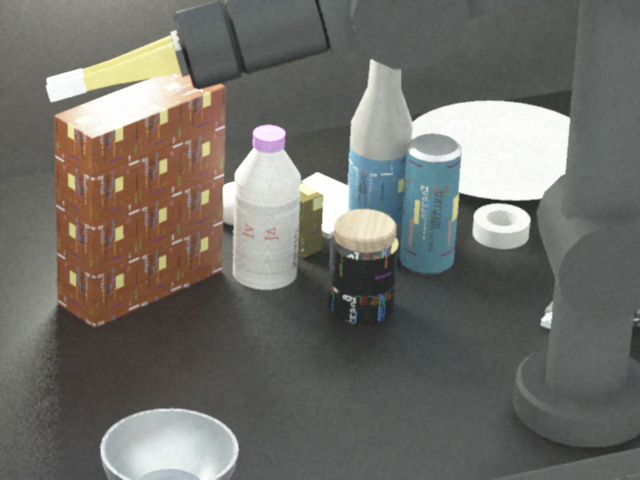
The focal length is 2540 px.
Say the depth of pixel (211, 308). Roughly is fine.
242 centimeters.
So how far is the box at (138, 196) from the jar at (362, 267)? Roughly is fine.
22 centimeters.
Depth of the box at (138, 196) from the viewer? Roughly is fine.
235 centimeters.
How far off is the can at (430, 203) from the bottle at (380, 147)? Roughly is fine.
7 centimeters.
Tell me the distance from the camera to the can at (430, 203). Roughly is fine.
244 centimeters.
The jar at (362, 267): more than 100 centimeters from the lens or not?
Yes.
